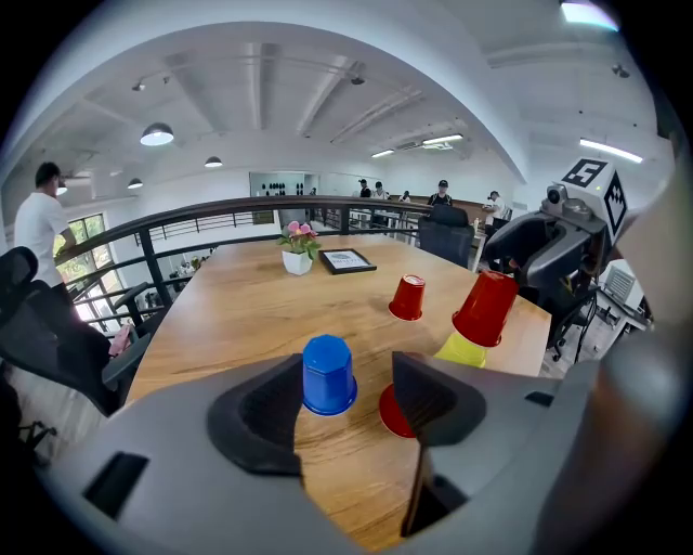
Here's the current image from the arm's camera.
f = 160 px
Operator: Say the depth of point x=442, y=136. Measure in feet. Reply in plain English.
Robot: Close to 10.1 feet.
Operator: Please estimate how far the blue cup at x=327, y=374 lies from point x=266, y=153. Measure in feet. Reply in plain English.
Robot: Just about 20.0 feet.
Operator: Out of point x=343, y=126 and the blue cup at x=327, y=374, which is closer in? Reply in plain English.
Robot: The blue cup at x=327, y=374, it seems.
Operator: dist point x=267, y=136 to point x=395, y=192, in feet? Reply in plain English.
Robot: That's roughly 15.1 feet.
